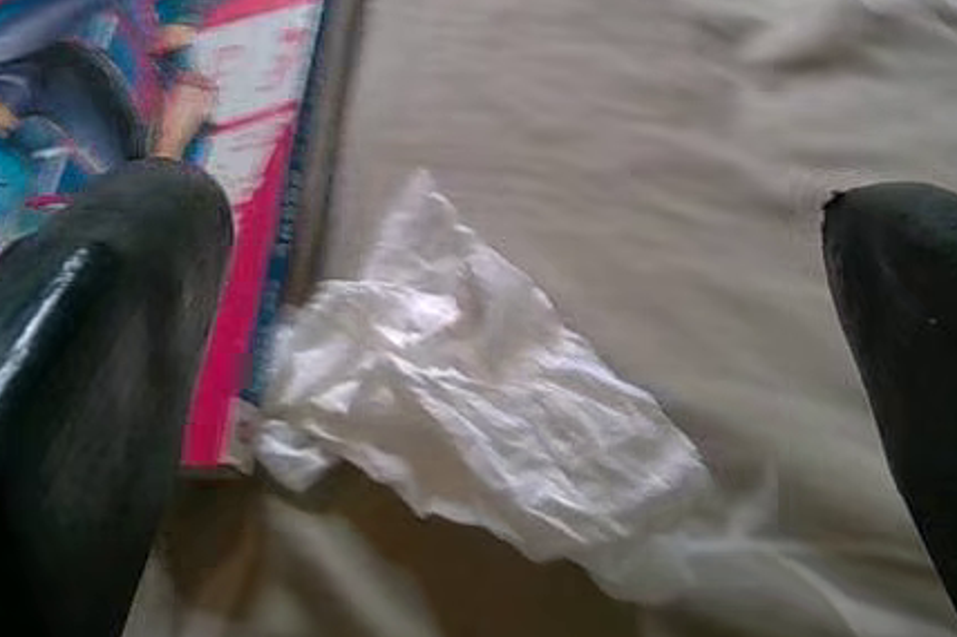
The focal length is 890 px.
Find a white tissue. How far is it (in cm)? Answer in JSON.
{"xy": [437, 372], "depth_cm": 24.3}
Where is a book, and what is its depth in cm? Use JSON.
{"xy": [48, 48], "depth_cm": 29.5}
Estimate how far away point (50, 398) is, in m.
0.06
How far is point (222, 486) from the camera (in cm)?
23.4
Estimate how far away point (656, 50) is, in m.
0.32
